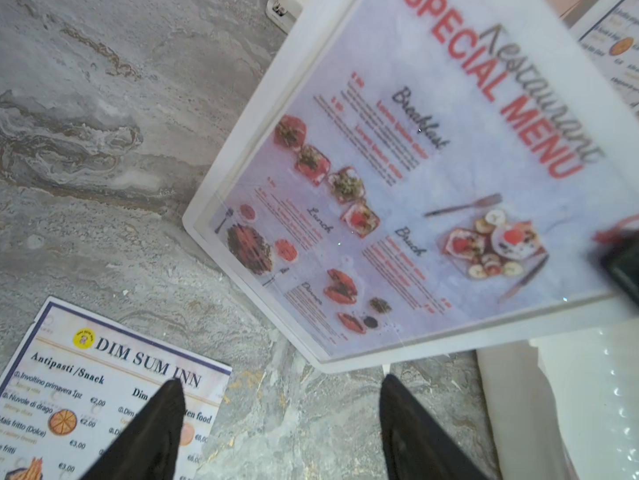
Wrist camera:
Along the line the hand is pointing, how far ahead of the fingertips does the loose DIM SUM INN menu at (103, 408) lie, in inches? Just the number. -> 2.5
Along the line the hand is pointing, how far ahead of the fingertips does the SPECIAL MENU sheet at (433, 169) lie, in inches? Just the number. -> 2.0
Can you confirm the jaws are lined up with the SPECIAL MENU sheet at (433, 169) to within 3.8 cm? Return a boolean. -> False
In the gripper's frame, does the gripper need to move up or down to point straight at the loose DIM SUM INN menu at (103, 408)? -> down
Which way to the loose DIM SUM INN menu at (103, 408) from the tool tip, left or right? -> left
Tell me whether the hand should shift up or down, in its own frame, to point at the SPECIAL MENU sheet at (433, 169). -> up
